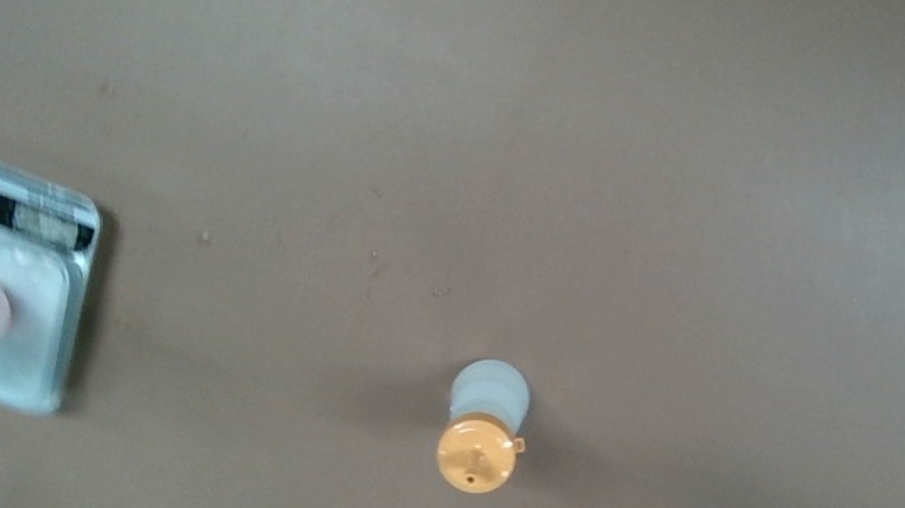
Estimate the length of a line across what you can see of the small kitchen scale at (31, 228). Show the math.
Physical span ≈ 20.6 cm
Edges: (33, 178), (33, 412)
Apparent span = 412 − 178 = 234 px
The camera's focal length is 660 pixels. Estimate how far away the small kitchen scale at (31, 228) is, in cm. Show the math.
Depth = focal length × physical span / apparent span = 660 × 20.6 / 234 = 58.1 cm
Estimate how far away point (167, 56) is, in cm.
54.9
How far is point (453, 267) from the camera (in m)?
0.578
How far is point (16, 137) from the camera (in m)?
0.567
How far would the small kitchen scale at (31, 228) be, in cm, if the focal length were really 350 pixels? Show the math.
Depth = focal length × physical span / apparent span = 350 × 20.6 / 234 = 30.8 cm
